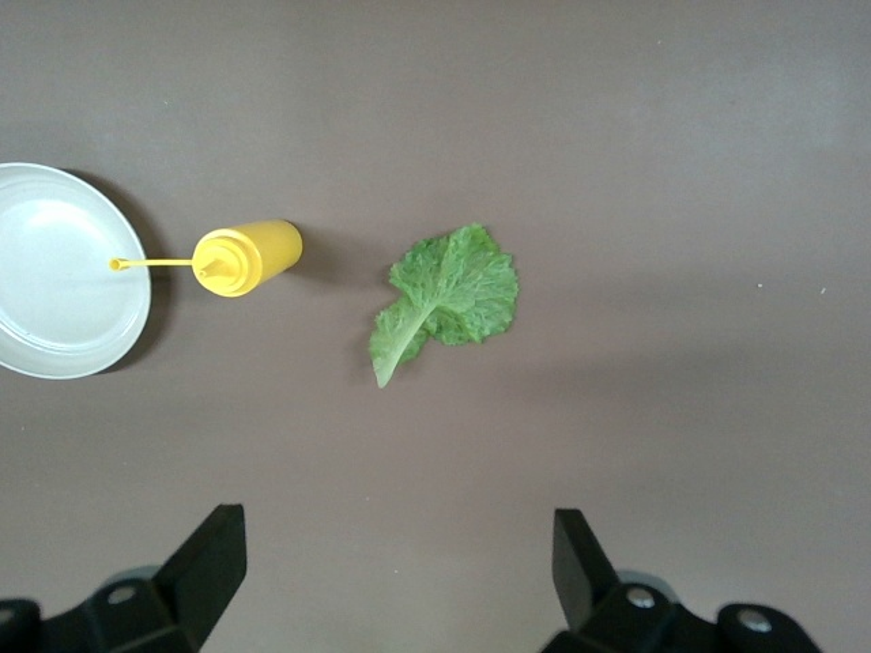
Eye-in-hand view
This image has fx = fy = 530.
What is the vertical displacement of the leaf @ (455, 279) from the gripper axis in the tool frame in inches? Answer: up by 2.6 inches
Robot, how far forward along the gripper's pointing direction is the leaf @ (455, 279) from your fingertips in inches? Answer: 13.4 inches
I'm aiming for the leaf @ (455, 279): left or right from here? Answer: right
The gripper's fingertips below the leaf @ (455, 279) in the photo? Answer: yes
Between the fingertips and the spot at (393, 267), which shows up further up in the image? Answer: the spot at (393, 267)
